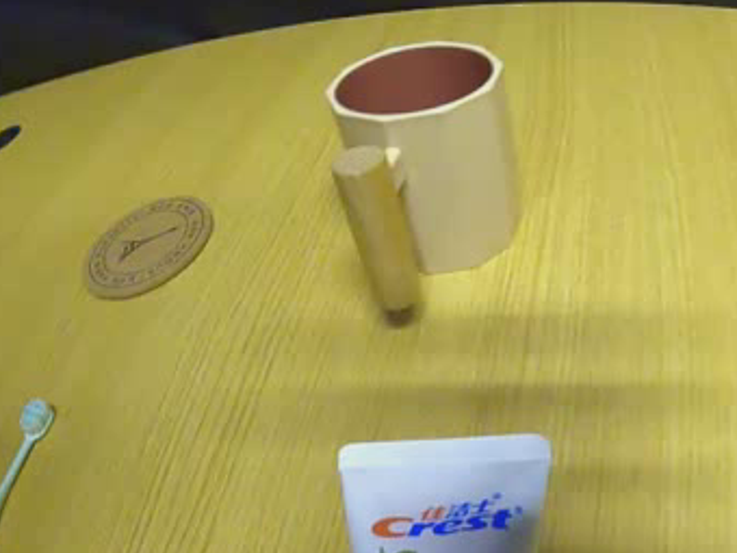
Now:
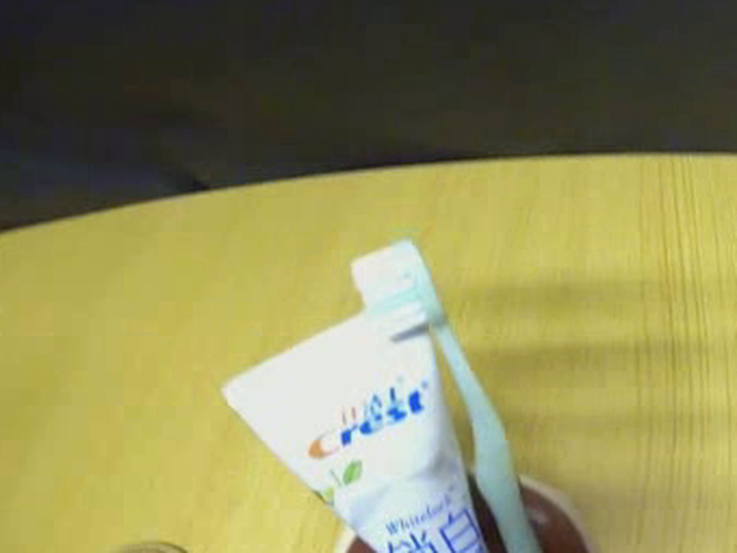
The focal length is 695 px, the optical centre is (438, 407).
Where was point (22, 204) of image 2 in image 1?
[49, 60]
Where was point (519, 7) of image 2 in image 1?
out of view
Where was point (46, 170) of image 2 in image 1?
[87, 19]
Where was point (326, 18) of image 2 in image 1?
out of view
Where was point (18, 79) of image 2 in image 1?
out of view
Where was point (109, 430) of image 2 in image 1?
[129, 167]
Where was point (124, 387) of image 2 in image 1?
[142, 144]
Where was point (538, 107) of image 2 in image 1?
out of view
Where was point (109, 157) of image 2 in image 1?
[143, 5]
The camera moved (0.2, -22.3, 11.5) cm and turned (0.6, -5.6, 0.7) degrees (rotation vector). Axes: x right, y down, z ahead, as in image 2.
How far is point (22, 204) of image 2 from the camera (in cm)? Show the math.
In image 1: (49, 60)
Lens distortion: too large to triangulate
Depth ≈ 51.2 cm
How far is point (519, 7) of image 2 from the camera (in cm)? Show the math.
In image 1: out of view, so can't triangulate
Depth ≈ 27.8 cm
